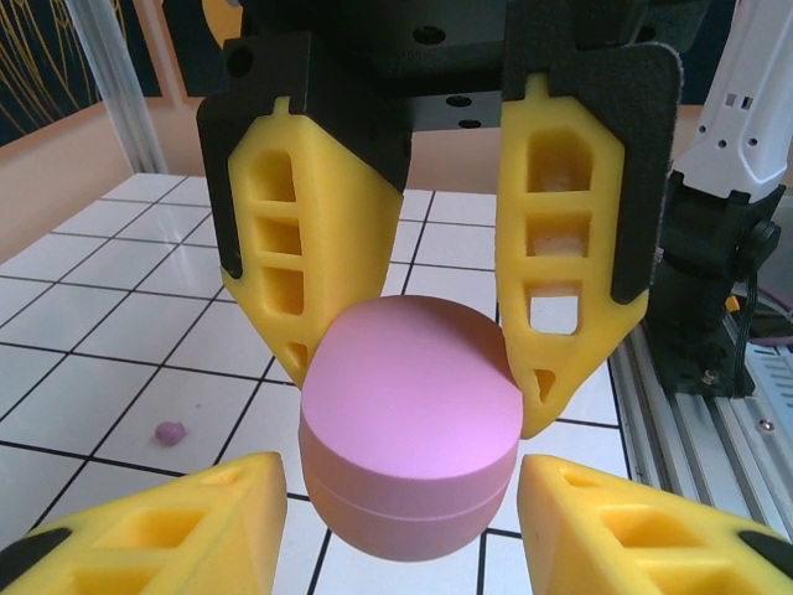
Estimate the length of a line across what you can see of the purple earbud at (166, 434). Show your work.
Actual size ≈ 2.4 cm
Edge pixels: (154, 434), (186, 434)
Size in pixels = 186 − 154 = 32 px
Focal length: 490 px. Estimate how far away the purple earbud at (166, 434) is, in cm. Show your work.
Distance = focal length × actual size ÷ size in pixels = 490 × 2.4 ÷ 32 = 36.8 cm
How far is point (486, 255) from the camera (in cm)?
57.4
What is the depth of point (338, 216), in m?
0.107
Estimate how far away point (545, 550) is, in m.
0.075
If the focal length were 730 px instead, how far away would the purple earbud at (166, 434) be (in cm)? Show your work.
Distance = focal length × actual size ÷ size in pixels = 730 × 2.4 ÷ 32 = 54.8 cm
